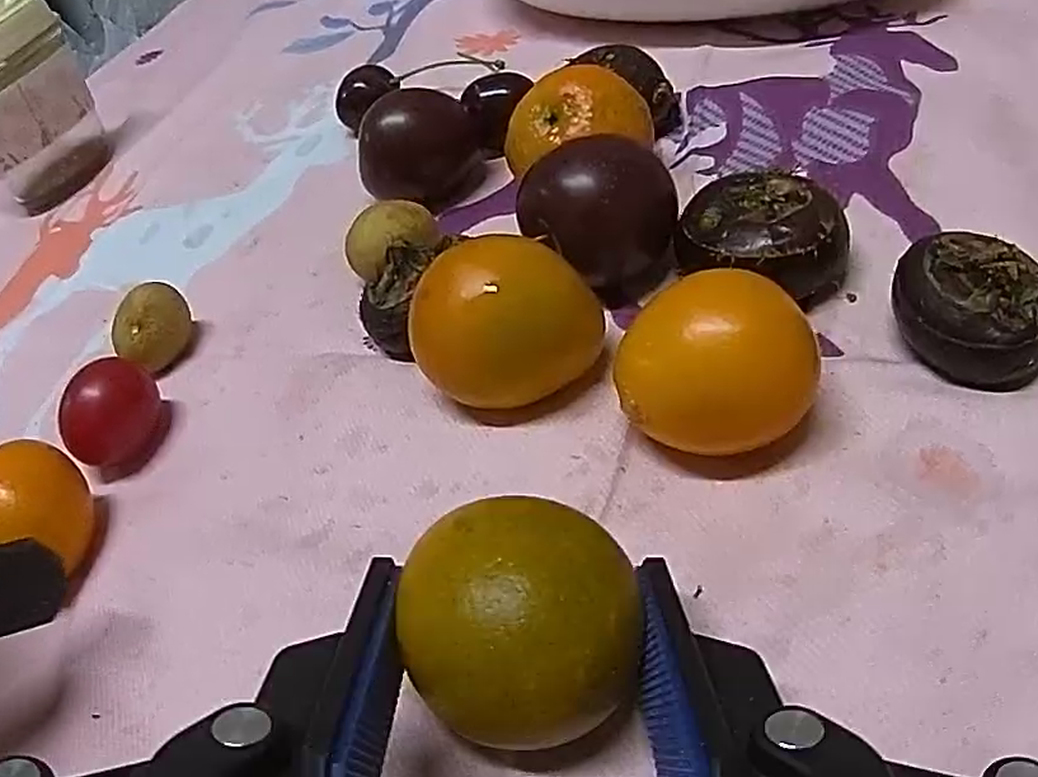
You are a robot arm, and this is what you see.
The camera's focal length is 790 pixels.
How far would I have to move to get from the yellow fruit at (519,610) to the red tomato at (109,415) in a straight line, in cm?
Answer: ~13.8 cm
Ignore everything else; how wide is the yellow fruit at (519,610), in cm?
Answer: ~3.3 cm
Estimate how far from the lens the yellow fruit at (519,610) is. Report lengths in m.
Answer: ~0.096 m
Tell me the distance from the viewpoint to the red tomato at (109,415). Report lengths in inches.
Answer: ~7.2 in
